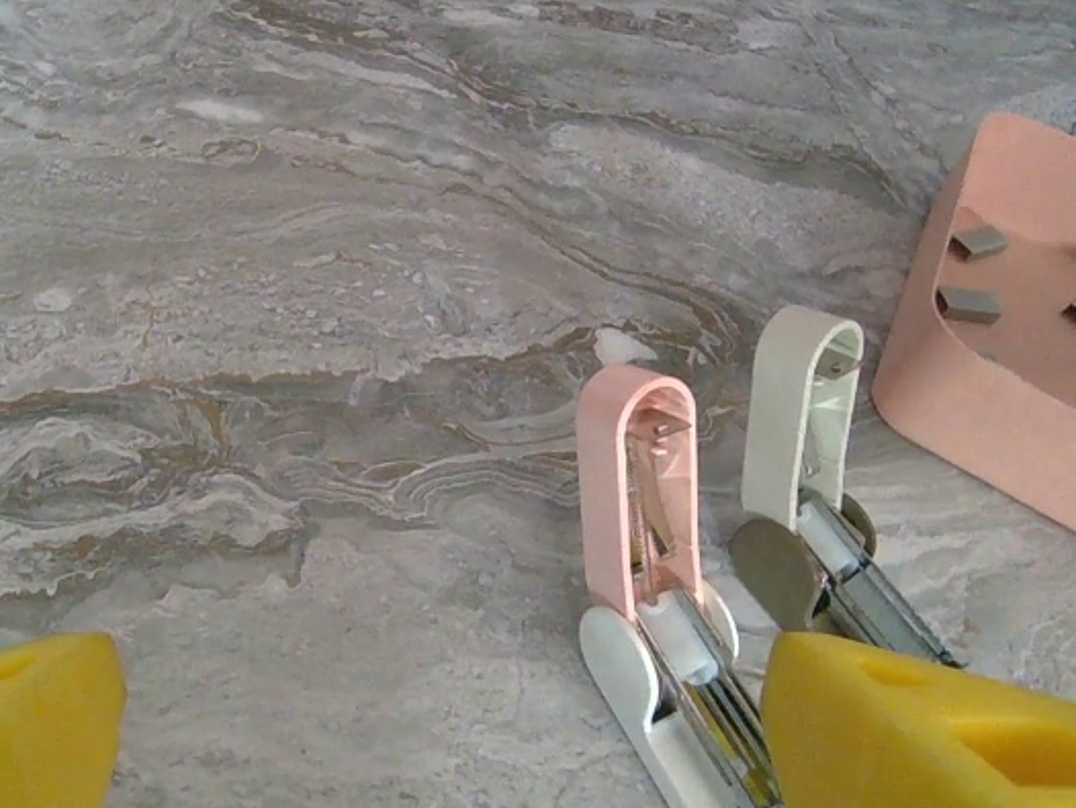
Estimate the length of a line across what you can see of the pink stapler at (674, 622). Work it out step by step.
Actual size ≈ 3.4 cm
Endpoints: (582, 644), (726, 611)
Size in pixels = √((726 − 582)² + (644 − 611)²) = 148 px
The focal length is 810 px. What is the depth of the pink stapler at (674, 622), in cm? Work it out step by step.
Distance from the camera = focal length × actual size / size in pixels = 810 × 3.4 / 148 = 18.6 cm
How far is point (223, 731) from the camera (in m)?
0.17
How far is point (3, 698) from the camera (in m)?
0.07
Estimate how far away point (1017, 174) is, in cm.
34.3
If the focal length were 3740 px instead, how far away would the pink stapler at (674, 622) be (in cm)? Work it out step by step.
Distance from the camera = focal length × actual size / size in pixels = 3740 × 3.4 / 148 = 85.9 cm
